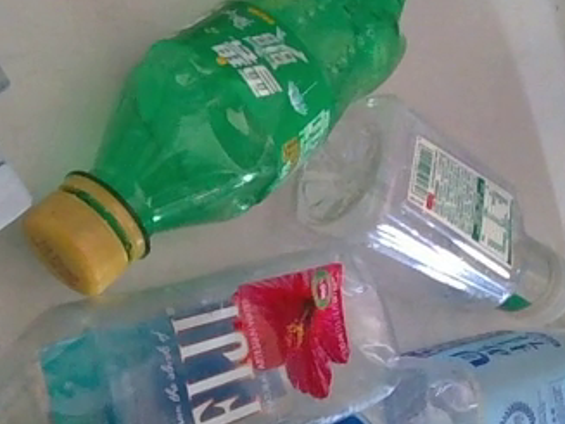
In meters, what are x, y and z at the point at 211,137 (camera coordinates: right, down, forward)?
(-0.021, -0.022, 0.198)

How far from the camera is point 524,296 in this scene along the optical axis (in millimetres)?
313

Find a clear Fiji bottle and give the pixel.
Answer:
(196,388)

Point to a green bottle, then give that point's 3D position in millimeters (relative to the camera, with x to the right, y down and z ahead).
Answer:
(256, 102), at (-8, -32, 202)

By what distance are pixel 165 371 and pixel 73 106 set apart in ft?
0.324

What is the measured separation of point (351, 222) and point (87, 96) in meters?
0.100

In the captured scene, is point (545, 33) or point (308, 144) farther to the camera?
point (545, 33)

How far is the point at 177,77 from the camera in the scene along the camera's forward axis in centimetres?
19.9

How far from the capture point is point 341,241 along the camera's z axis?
0.242m

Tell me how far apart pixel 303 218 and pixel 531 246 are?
11.7 cm

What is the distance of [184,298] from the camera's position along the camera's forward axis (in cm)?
18.8

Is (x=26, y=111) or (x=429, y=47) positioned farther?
(x=429, y=47)

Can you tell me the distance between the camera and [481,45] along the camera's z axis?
0.392 metres

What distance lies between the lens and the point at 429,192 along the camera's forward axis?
0.246m

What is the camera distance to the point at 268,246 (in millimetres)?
272

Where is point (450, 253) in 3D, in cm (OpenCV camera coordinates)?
(6.3, 1.5, 25.4)

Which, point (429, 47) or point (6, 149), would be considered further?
point (429, 47)

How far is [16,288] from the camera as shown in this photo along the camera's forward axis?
20.7 cm
